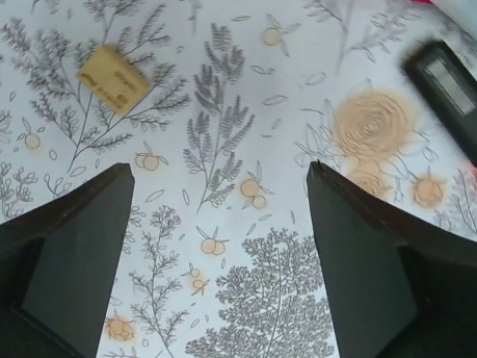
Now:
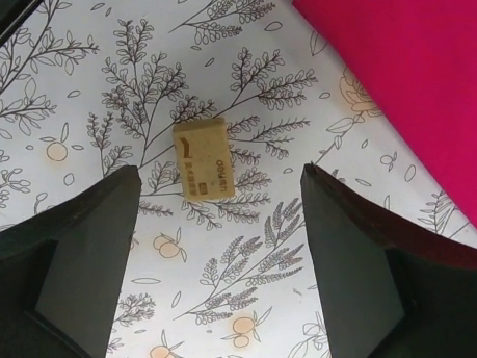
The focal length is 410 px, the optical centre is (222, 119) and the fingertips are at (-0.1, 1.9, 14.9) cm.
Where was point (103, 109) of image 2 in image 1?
[35, 93]
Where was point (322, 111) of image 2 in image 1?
out of view
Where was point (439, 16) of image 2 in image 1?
out of view
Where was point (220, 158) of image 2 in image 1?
[115, 70]
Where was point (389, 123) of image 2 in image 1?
out of view
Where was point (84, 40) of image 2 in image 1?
out of view
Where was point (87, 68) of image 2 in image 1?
[6, 73]
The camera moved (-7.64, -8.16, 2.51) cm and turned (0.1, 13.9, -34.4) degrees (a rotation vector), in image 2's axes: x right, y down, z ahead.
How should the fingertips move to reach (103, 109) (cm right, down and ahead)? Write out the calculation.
In image 1: (35, 93)
Lens distortion: small
With the camera's turn undone = (35, 93) rotated by (-0.1, -13.9, 34.4) degrees = (-38, -58)
Parallax in y = -58 - 109 = -167 px
Pixels from centre = -58 - 119 = -177 px
Depth = (focal length * move down - pixels from centre * move ahead) / parallax = (410 * (-8.16) - (-177) * 2.51) / (-167) = (-3345.6 - (-444.27)) / (-167) = -2901.33 / (-167) = 17.4 cm
Right of the camera = (x - centre x) * depth / focal length = (103 - 222) * 17.4 / 410 = -5.1 cm
Down from the camera = (y - centre y) * depth / focal length = (109 - 119) * 17.4 / 410 = -0.4 cm
Offset = (right, down, depth) - fingertips = (-5.1, -0.4, 17.4) - (-0.1, 1.9, 14.9) = (-5.0, -2.3, 2.5) cm
Between the fingers? no
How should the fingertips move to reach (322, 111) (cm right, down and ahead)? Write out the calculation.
In image 1: out of view, so can't triangulate
Depth ≈ 17.6 cm
Right of the camera = (x - centre x) * depth / focal length = (322 - 222) * 17.6 / 410 = 4.3 cm
Down from the camera = (y - centre y) * depth / focal length = (111 - 119) * 17.6 / 410 = -0.3 cm
Offset = (right, down, depth) - fingertips = (4.3, -0.3, 17.6) - (-0.1, 1.9, 14.9) = (4.4, -2.2, 2.7) cm
Between the fingers? no
